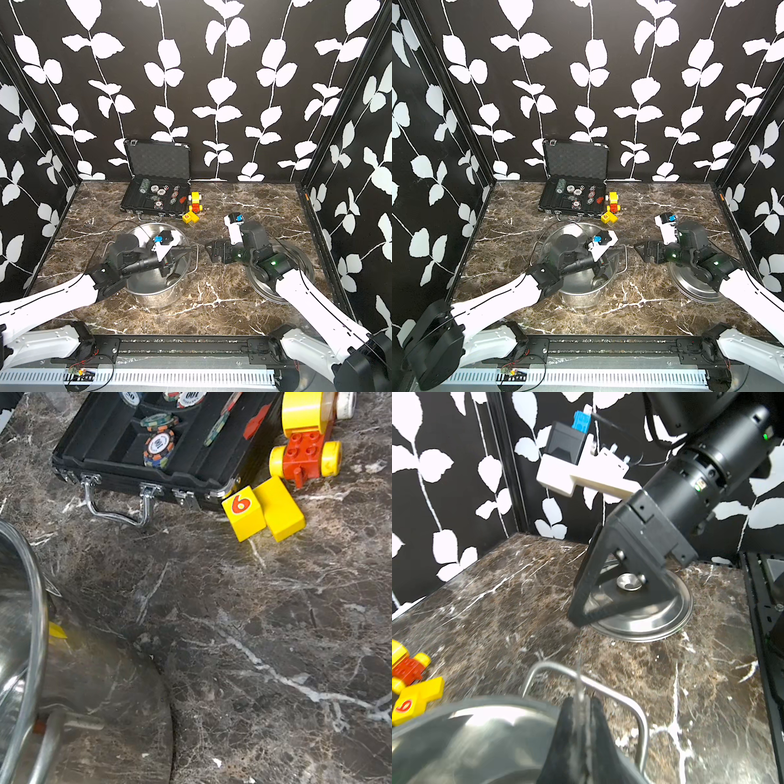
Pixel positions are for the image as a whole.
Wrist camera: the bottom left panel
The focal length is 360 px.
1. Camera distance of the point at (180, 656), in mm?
329 millimetres
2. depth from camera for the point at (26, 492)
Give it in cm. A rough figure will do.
57 centimetres
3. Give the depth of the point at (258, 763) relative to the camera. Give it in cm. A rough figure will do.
26 centimetres
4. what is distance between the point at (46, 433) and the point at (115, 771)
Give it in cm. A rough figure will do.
57 centimetres
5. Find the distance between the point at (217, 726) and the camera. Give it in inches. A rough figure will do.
11 inches
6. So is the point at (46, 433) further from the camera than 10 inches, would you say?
yes
